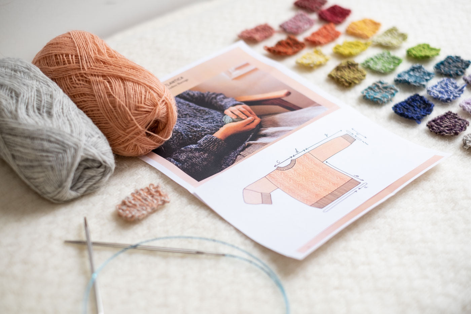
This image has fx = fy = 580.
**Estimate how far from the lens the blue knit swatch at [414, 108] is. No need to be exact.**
56cm or so.

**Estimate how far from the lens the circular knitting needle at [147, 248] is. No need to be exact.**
46cm or so.

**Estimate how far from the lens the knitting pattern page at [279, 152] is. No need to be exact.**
52cm or so.

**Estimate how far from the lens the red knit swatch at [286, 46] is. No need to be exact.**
64cm or so.

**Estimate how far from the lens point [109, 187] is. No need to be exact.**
50cm or so.

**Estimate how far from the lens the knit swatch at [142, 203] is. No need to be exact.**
48cm or so.

